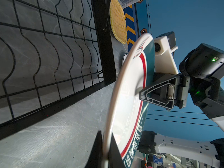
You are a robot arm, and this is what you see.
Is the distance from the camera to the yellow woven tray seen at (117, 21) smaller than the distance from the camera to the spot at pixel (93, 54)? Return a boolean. false
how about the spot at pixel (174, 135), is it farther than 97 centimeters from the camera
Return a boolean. false
